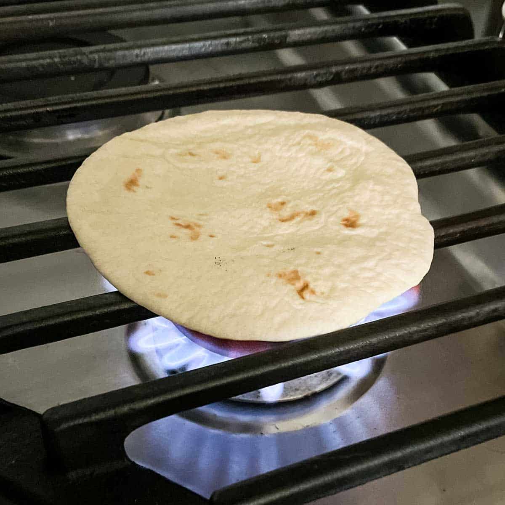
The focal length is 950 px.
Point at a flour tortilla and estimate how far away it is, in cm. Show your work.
Location: (253, 221)
Edges: (66, 206), (432, 236)
Span in pixels = √((432 - 66)² + (236 - 206)²) = 367 px
True span ≈ 16.6 cm
Depth = focal length · true span / span in pixels = 950 · 16.6 / 367 = 43.0 cm
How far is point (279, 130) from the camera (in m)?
0.49
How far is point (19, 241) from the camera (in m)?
0.41
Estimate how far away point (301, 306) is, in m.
0.39
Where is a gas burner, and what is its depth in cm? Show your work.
Location: (265, 402)
Edges: (134, 365), (370, 386)
Span in pixels = √((370 - 134)² + (386 - 365)²) = 237 px
True span ≈ 10.2 cm
Depth = focal length · true span / span in pixels = 950 · 10.2 / 237 = 40.9 cm
